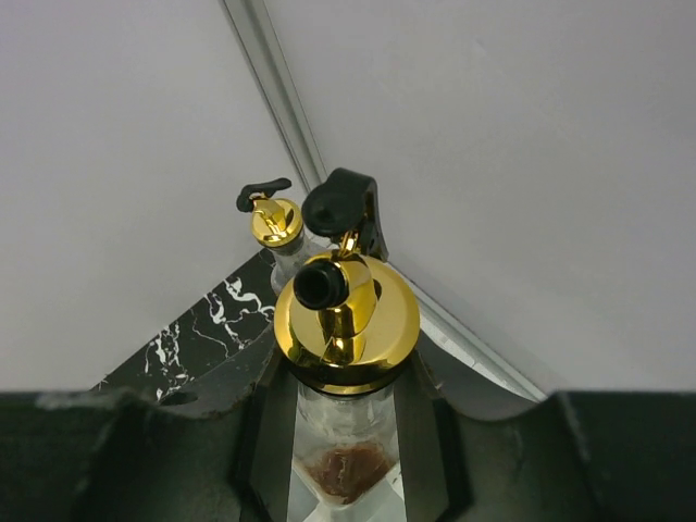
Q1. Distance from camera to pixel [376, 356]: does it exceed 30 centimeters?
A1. no

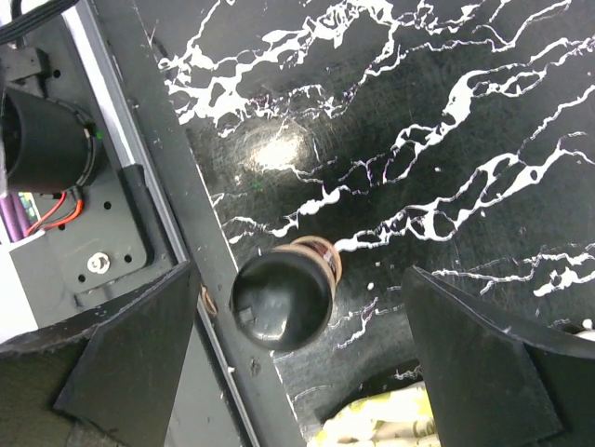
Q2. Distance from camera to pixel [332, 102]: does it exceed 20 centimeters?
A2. yes

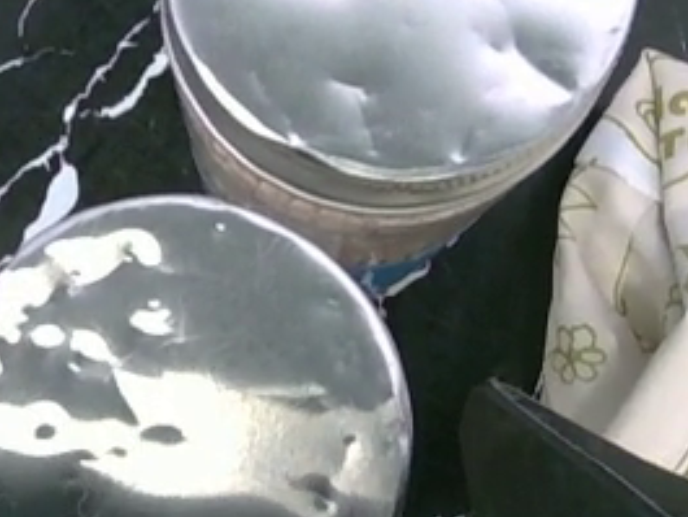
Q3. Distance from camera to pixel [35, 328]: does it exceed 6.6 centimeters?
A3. yes

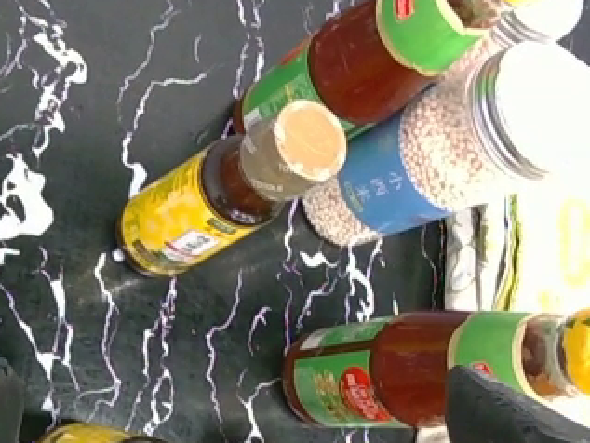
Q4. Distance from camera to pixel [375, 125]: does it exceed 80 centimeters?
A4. no

